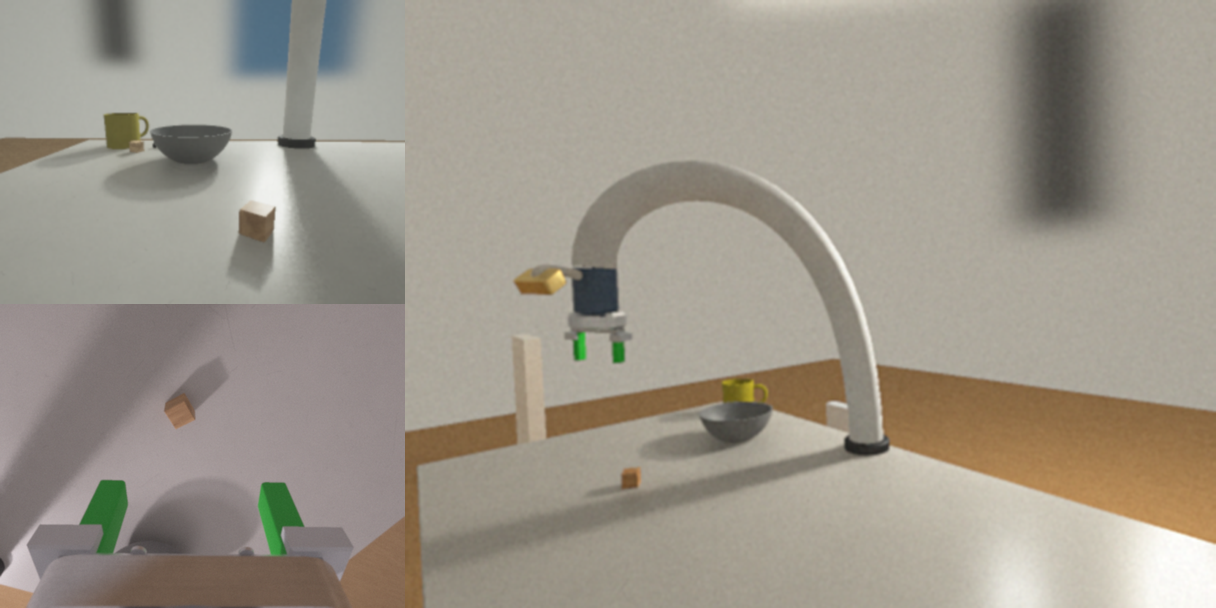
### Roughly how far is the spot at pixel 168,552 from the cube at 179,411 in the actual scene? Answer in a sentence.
Taking depth into account, the spot at pixel 168,552 and the cube at 179,411 are 20.9 cm apart.

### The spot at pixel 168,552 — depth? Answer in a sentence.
From the look of it, the spot at pixel 168,552 is 41.8 cm from the camera.

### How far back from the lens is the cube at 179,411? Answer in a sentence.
The range from the camera to the cube at 179,411 is 32.6 cm.

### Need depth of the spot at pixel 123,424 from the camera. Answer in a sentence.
The distance from the camera to the spot at pixel 123,424 is 36.0 cm.

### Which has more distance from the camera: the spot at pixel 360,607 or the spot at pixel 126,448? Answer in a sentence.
Out of the spot at pixel 126,448 and the spot at pixel 360,607, the one further from the camera is the spot at pixel 360,607.

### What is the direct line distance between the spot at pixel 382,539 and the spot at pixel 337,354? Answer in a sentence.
Going straight from the spot at pixel 382,539 to the spot at pixel 337,354 covers 178.3 cm.

